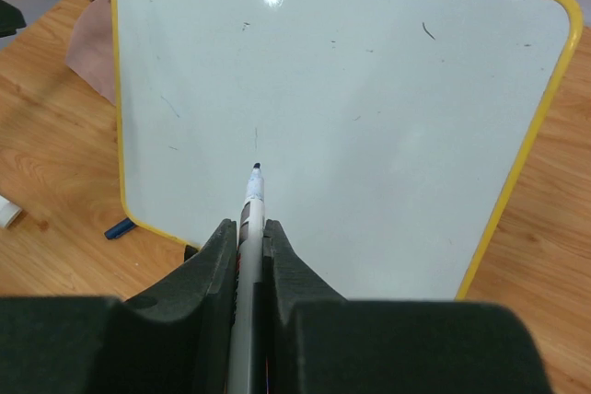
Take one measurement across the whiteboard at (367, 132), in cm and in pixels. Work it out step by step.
Physical size ≈ 34.1 cm
Edge pixels: (118, 102), (523, 152)
Size in the image = √((523 − 118)² + (152 − 102)²) = 408 px
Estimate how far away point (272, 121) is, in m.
0.32
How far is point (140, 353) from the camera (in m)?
0.04
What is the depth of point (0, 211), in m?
0.48
